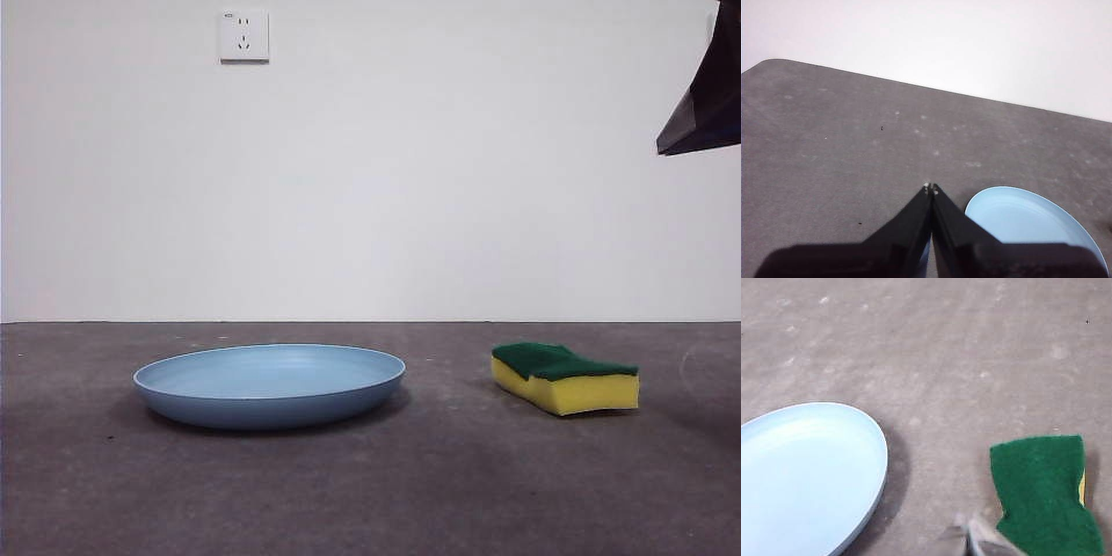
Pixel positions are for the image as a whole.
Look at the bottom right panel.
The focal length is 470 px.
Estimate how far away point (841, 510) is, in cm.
37.6
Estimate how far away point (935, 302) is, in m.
0.588
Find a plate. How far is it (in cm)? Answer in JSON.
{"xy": [767, 497], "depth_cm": 40.6}
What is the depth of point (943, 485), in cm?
37.9
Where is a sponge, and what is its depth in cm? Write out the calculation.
Location: (1046, 505)
Edges: (996, 523), (1084, 506)
Size in pixels = √((1084 − 996)² + (523 − 506)²) = 90 px
Real size ≈ 5.8 cm
Distance from the camera = focal length × real size ÷ size in pixels = 470 × 5.8 ÷ 90 = 30.3 cm
